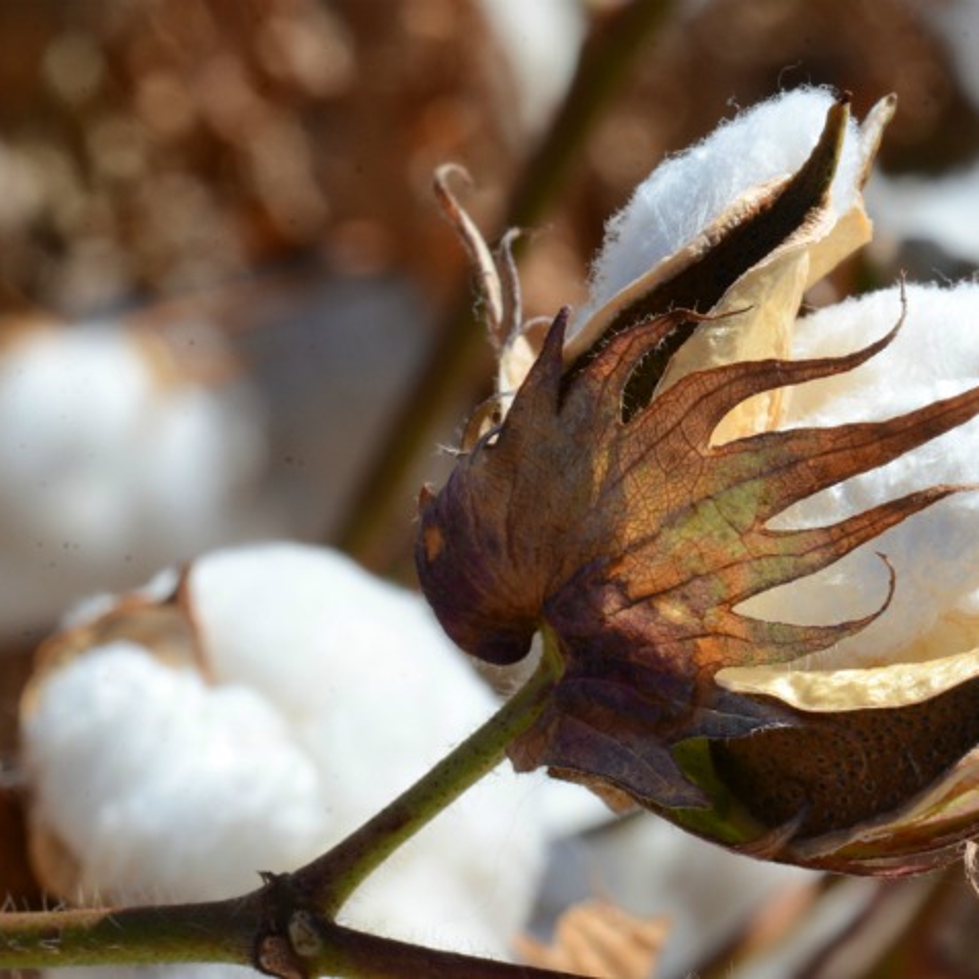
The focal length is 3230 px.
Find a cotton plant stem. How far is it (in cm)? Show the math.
Location: (423, 797)
Endpoints: (306, 902), (557, 676)
Size in the image = √((557 - 306)² + (902 - 676)²) = 338 px
Real size ≈ 2.5 cm
Depth = focal length · real size / size in the image = 3230 · 2.5 / 338 = 23.9 cm
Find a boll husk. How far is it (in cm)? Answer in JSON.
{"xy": [719, 528], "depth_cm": 23.3}
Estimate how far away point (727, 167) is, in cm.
24.6
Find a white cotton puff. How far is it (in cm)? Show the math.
Location: (321, 725)
Endpoints: (54, 676), (546, 824)
Size in the image = √((546 - 54)² + (824 - 676)²) = 514 px
Real size ≈ 5.1 cm
Depth = focal length · real size / size in the image = 3230 · 5.1 / 514 = 32.0 cm
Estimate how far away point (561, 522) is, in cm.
23.7
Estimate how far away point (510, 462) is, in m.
0.237
